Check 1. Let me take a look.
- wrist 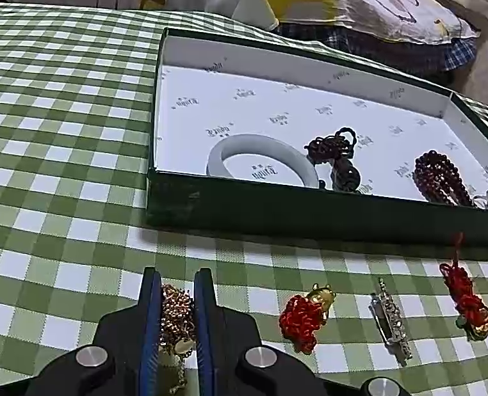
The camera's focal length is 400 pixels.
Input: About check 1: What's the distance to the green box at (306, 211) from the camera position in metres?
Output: 0.199
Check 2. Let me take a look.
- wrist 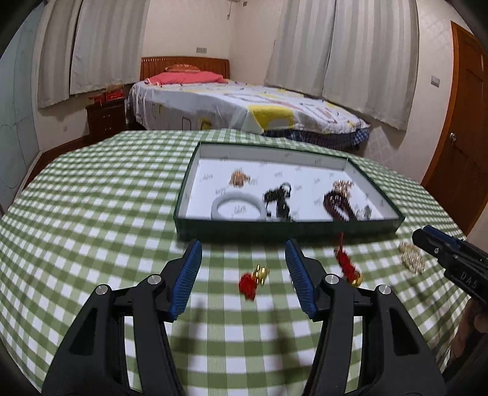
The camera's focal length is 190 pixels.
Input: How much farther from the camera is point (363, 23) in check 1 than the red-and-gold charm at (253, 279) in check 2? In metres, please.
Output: 0.630
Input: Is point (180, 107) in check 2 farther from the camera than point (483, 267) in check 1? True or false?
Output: true
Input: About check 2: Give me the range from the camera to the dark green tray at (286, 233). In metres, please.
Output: 0.196
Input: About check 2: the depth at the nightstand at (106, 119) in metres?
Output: 1.471
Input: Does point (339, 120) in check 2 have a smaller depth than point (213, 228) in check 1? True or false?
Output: false
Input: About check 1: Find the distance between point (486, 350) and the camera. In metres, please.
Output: 0.185
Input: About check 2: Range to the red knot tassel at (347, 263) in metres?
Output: 0.180
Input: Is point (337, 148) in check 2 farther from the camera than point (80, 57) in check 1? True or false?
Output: true
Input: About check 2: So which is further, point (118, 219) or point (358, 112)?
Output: point (358, 112)
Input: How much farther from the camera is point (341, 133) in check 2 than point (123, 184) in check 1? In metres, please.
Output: 0.847
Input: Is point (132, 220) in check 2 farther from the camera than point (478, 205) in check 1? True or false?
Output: false
